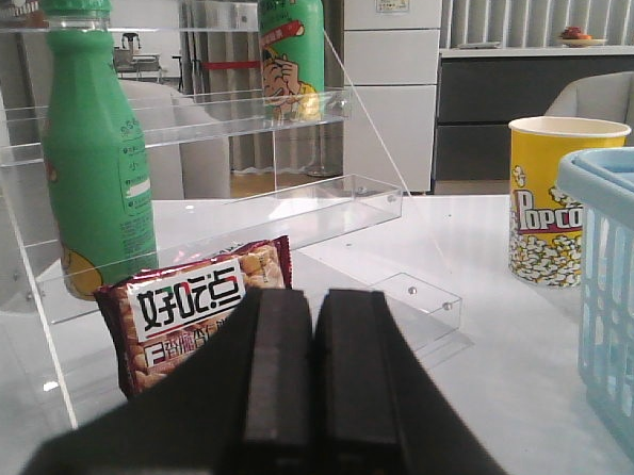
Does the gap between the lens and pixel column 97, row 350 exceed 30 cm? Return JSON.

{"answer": true}

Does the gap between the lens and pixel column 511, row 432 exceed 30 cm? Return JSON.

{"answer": true}

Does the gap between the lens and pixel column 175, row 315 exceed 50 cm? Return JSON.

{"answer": false}

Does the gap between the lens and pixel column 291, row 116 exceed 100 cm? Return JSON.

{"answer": false}

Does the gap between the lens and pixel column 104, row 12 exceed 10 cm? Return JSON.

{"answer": true}

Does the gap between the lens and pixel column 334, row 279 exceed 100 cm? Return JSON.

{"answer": false}

